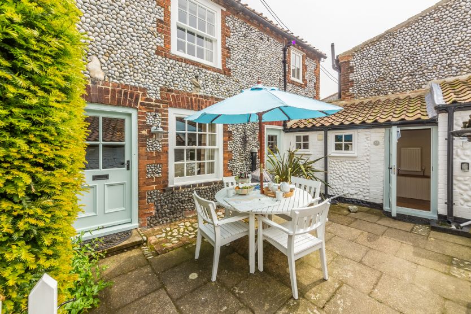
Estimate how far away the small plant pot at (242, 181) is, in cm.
340.0
